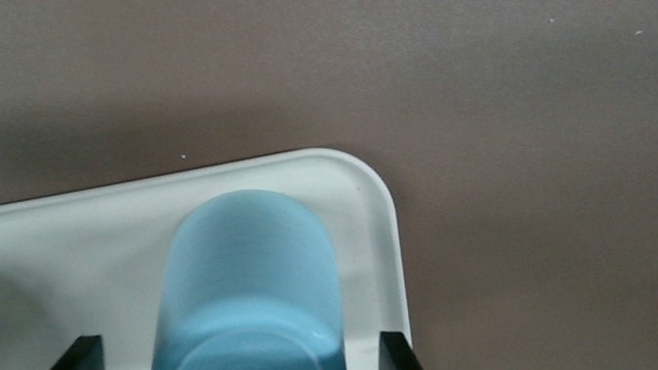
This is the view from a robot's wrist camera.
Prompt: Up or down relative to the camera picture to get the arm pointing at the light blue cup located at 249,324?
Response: Up, in the image.

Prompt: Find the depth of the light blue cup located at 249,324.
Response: That's 5.0 inches.

